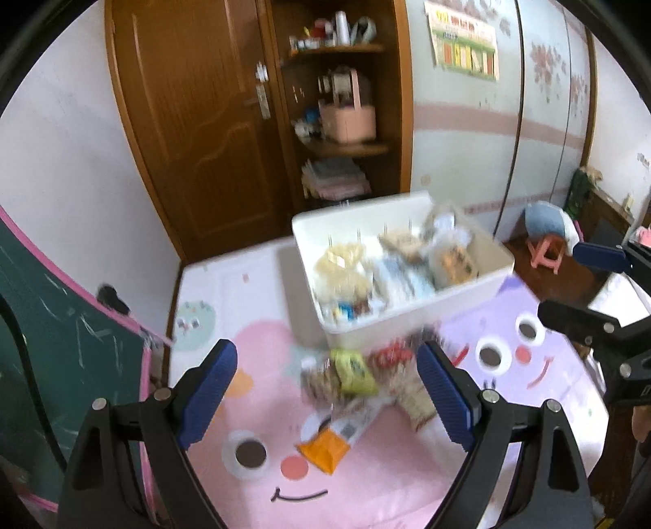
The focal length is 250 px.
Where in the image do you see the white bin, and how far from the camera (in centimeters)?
(407, 293), 36.4 centimeters

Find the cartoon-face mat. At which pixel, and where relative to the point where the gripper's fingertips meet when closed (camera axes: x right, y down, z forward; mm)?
(265, 468), offset (-71, 198, 101)

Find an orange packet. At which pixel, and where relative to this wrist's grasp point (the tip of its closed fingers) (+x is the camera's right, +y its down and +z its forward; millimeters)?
[326, 448], offset (3, 158, 103)

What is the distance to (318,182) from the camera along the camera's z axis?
1160 millimetres

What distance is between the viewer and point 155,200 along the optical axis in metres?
1.218

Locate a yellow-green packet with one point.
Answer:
(355, 372)

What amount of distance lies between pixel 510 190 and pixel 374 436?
4.991 feet

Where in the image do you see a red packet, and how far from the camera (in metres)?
(387, 356), 0.290 metres

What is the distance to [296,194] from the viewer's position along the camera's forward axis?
148.3cm

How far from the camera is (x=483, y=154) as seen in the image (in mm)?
915

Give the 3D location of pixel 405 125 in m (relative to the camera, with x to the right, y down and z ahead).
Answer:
(0.290, -0.534, 0.742)

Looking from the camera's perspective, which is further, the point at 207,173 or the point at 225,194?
the point at 225,194

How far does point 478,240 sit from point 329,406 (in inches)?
14.23

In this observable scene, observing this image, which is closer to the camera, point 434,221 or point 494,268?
point 494,268

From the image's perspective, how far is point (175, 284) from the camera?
1.371 m

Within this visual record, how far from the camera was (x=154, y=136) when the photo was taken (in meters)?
0.982

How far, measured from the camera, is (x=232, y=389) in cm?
31.3

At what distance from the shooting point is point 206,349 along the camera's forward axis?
0.364 metres

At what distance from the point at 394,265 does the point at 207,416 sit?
0.380 m

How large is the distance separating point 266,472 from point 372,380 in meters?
0.177

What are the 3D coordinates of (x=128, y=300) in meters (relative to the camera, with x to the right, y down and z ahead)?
(-0.851, 0.105, 0.844)

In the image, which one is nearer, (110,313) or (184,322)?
(184,322)
